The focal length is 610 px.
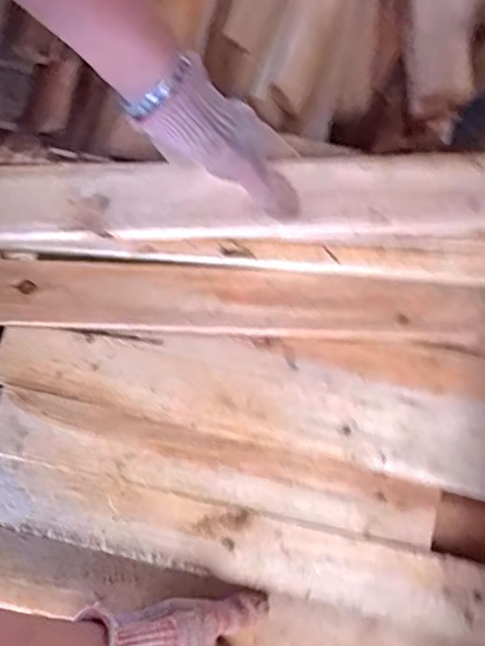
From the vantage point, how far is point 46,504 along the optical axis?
20.32 inches

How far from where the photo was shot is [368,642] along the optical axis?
1.569ft

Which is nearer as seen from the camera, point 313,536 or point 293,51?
point 313,536

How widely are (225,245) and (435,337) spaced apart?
20.6cm

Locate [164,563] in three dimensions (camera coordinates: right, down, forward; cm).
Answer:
(-6.6, 20.4, 49.8)

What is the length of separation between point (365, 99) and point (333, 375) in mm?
457

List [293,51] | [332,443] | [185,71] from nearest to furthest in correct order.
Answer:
[185,71] → [332,443] → [293,51]

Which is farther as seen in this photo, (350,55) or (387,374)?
(350,55)

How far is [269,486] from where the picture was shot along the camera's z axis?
522 mm

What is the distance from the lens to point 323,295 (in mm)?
565

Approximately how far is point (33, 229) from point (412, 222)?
323mm

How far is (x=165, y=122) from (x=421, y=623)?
1.484 ft

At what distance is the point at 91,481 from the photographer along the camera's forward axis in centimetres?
52.2

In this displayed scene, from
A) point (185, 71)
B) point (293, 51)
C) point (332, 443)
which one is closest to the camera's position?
point (185, 71)

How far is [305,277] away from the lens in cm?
56.6

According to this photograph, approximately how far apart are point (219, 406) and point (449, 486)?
21.7 centimetres

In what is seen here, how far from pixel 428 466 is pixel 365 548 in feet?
0.301

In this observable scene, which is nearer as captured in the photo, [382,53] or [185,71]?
[185,71]

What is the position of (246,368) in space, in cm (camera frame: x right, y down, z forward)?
(0.4, 4.3, 55.4)

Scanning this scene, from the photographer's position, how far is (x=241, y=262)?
565 mm

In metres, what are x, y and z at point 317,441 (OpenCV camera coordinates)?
(0.066, 0.106, 0.534)

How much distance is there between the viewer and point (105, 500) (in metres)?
0.517

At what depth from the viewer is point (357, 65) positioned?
873 mm
